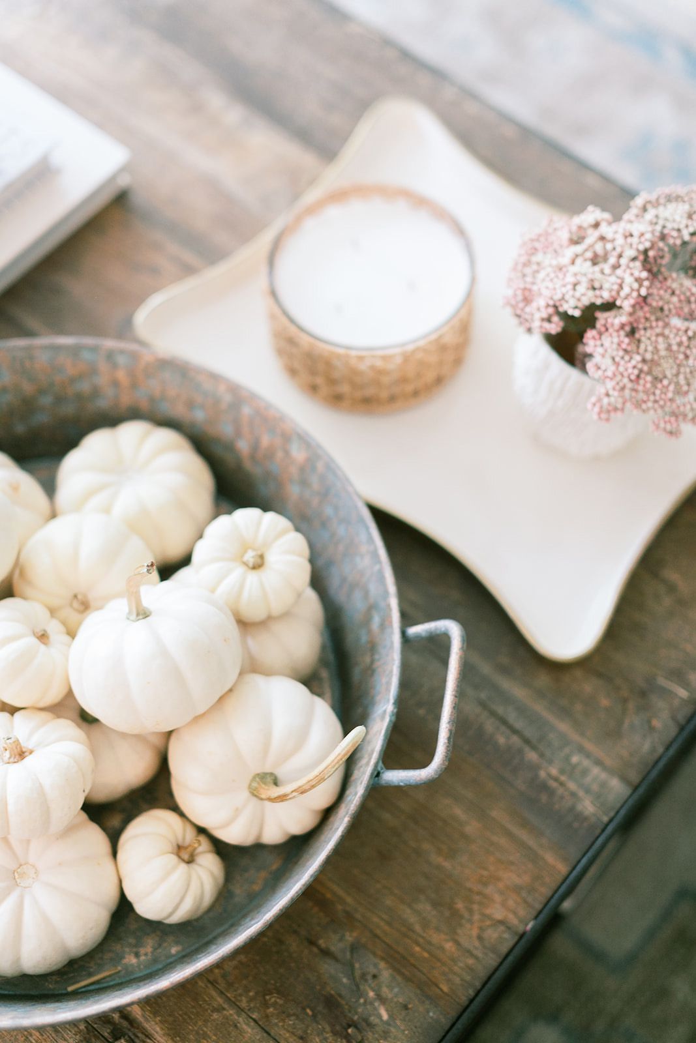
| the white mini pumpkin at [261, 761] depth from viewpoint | 0.546m |
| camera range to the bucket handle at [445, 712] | 0.525m |
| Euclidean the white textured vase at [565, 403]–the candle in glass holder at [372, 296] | 0.113m |
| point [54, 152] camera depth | 0.739m |
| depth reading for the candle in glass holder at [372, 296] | 0.657m |
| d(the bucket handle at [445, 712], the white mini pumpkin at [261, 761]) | 0.083m |
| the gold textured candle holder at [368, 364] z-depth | 0.640m |
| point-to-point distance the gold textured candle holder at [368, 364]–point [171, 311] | 0.134m |
